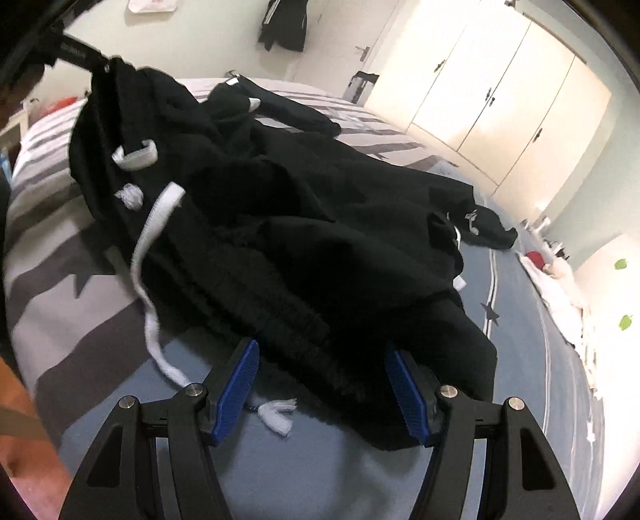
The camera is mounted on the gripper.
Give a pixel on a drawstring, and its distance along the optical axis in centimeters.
(138, 256), 10 centimetres

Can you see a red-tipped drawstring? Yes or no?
no

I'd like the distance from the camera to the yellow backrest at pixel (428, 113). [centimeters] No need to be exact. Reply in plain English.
I can't spot any yellow backrest.

